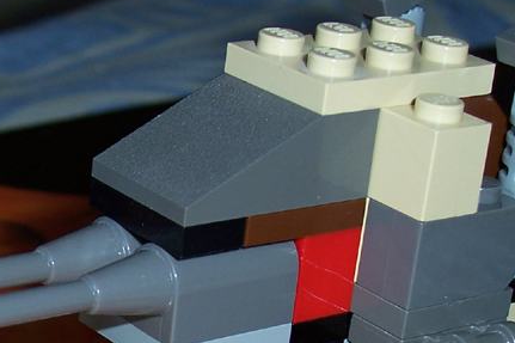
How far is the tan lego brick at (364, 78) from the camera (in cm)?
19.1
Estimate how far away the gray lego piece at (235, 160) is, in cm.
18.6
